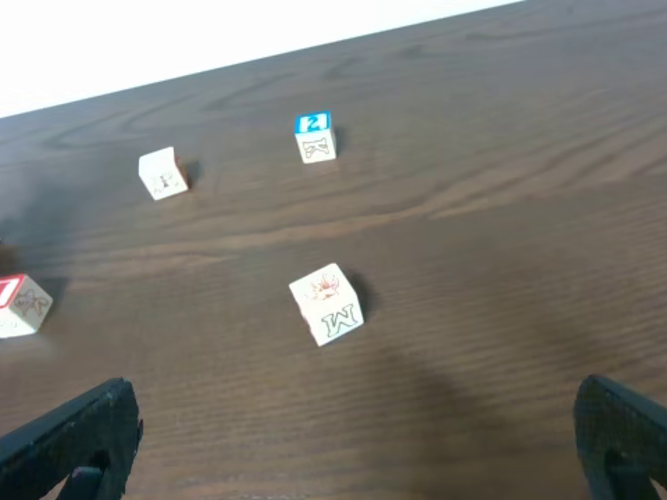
Question: How far apart sideways are the gripper tips and the white block @ (161, 174), and in what direction? I need it in mm. Format: JSON Use signs: + is right.
Answer: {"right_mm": -160}

Question: The gripper tips — how far from the white cube @ (10, 307)? I need it in mm. Format: JSON
Answer: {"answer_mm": 295}

Question: Estimate how much forward motion is left before the fingertips draw even with the white block @ (161, 174). I need it in mm. Format: JSON
Answer: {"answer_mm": 295}

